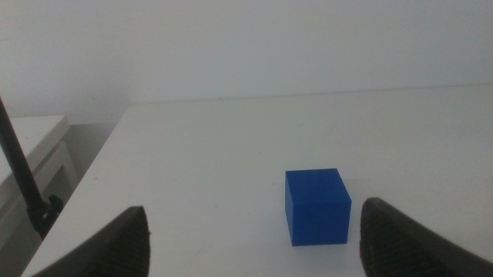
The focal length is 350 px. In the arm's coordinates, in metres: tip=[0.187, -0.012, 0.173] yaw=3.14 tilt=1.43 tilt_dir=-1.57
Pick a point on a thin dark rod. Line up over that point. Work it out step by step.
Thin dark rod: pixel (11, 146)
Where the gripper would land: below the picture
Error right in the picture ≈ -0.267 m
Error up in the picture ≈ 0.249 m
Picture right, in the arm's axes = (cos(yaw), sin(yaw)) = (cos(3.14), sin(3.14)) = (-1.000, 0.002)
Picture up, in the arm's axes = (-sin(yaw), cos(yaw)) = (-0.002, -1.000)
Move = error right * picture right + error up * picture up = -0.267 * (-1.000, 0.002) + 0.249 * (-0.002, -1.000) = (0.267, -0.250) m
Goal = tip + move = (0.187, -0.012) + (0.267, -0.250) = (0.454, -0.262) m
Length of the move = sqrt(0.267^2 + (-0.250)^2) = 0.366 m
Lined up to begin with (within 0.02 m)? 0.366 >= 0.02, so no
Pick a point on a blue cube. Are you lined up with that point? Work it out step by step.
Blue cube: pixel (317, 195)
Where the gripper would land: below the picture
Error right in the picture ≈ 0.055 m
Error up in the picture ≈ 0.149 m
Picture right, in the arm's axes = (cos(yaw), sin(yaw)) = (cos(3.14), sin(3.14)) = (-1.000, 0.002)
Picture up, in the arm's axes = (-sin(yaw), cos(yaw)) = (-0.002, -1.000)
Move = error right * picture right + error up * picture up = 0.055 * (-1.000, 0.002) + 0.149 * (-0.002, -1.000) = (-0.055, -0.149) m
Goal = tip + move = (0.187, -0.012) + (-0.055, -0.149) = (0.132, -0.161) m
Length of the move = sqrt((-0.055)^2 + (-0.149)^2) = 0.159 m
Lined up (within 0.02 m)? 0.159 >= 0.02, so no
